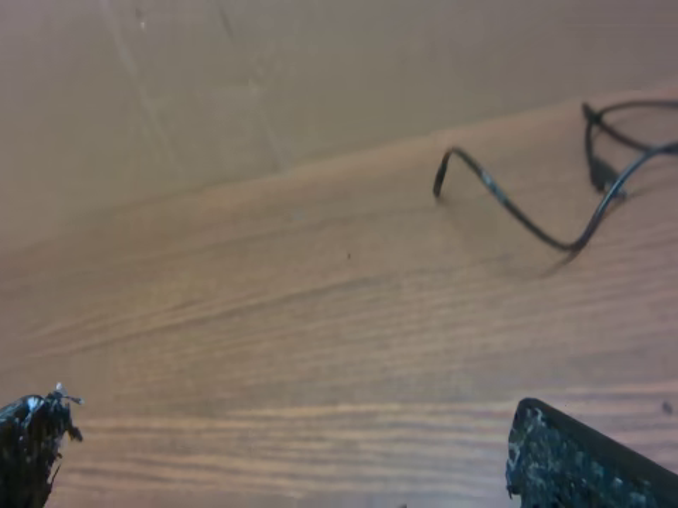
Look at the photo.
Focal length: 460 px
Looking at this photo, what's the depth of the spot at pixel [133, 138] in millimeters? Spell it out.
Five hundred ninety-six millimetres.
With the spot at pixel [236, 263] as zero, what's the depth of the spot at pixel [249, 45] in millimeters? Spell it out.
Seventy-eight millimetres.
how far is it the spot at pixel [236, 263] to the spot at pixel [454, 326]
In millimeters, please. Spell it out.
Two hundred twenty-three millimetres.
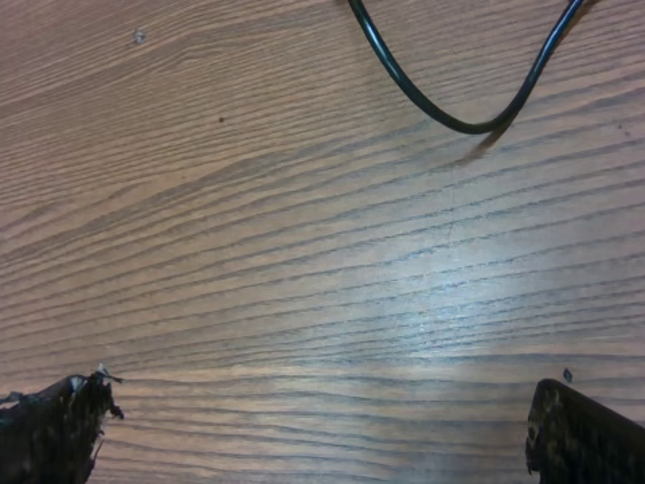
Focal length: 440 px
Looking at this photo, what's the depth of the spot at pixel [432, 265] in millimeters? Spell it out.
Two hundred fifteen millimetres.
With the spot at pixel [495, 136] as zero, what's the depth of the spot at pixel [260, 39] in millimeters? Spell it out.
Fifty-eight millimetres.
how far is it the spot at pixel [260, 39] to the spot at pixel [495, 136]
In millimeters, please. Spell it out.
One hundred fifty-nine millimetres.
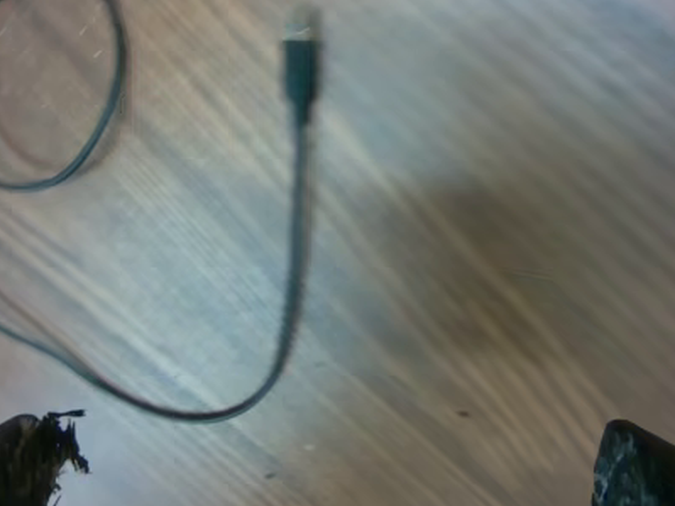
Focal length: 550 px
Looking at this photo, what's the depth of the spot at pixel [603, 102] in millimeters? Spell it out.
Two hundred eighteen millimetres.
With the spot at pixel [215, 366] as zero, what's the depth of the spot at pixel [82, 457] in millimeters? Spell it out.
Forty-seven millimetres.
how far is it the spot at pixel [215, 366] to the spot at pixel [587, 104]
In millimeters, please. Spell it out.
Two hundred twenty-three millimetres.
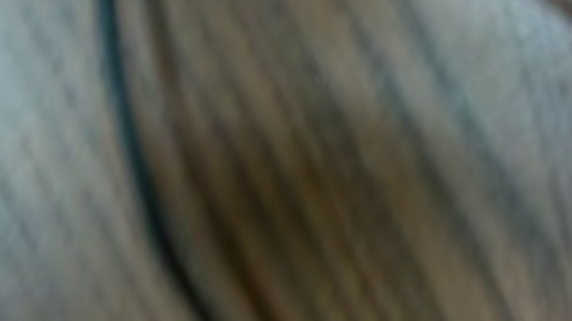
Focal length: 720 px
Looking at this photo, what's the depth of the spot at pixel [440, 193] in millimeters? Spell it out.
One hundred forty-six millimetres.
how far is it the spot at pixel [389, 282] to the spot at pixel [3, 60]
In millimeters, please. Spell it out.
Ninety millimetres.
